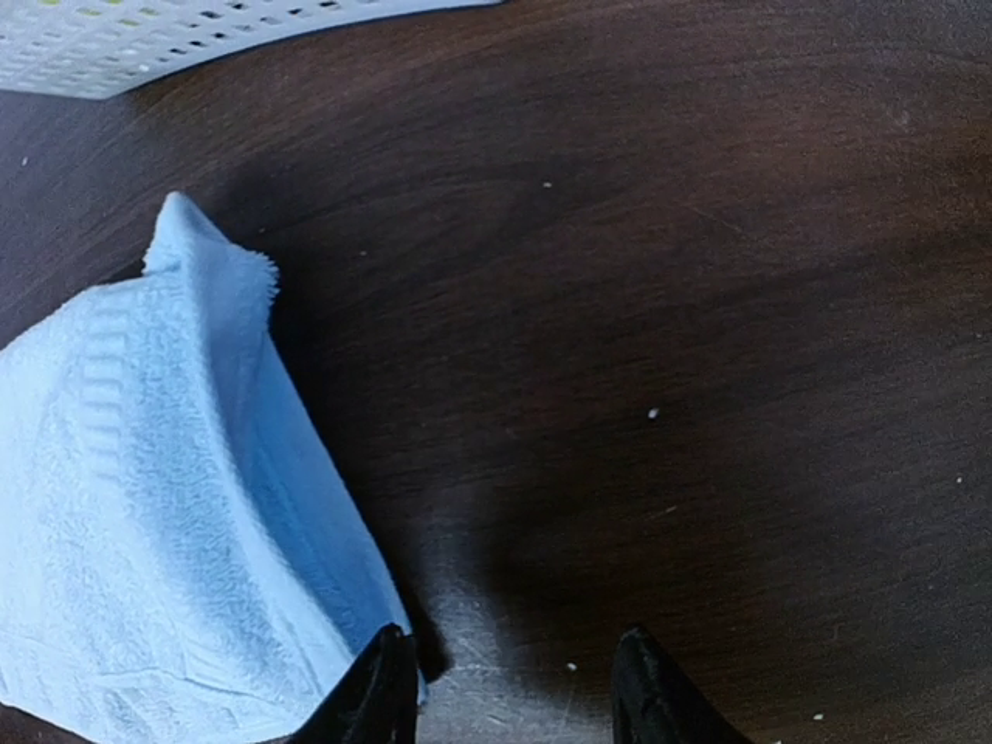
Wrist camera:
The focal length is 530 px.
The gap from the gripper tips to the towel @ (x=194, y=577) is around 77 millimetres.
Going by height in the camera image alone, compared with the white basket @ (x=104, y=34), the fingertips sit lower.
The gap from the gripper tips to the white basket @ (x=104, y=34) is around 191 millimetres.
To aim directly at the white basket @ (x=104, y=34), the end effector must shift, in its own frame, up.
